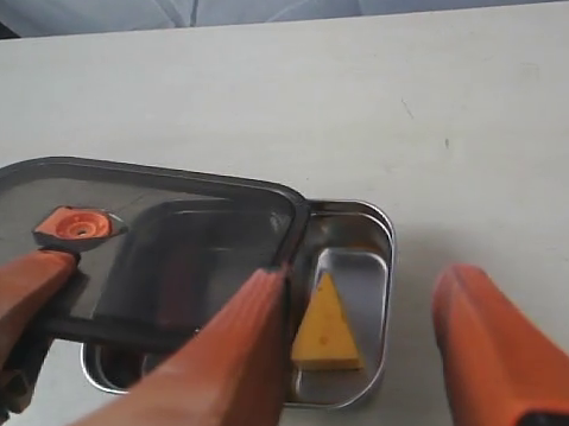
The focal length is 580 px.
shift to point the gripper at the small yellow-orange toy cheese wedge:
Left by 30 mm; down by 200 mm
approach-axis distance from fingertips to the small yellow-orange toy cheese wedge:
243 mm
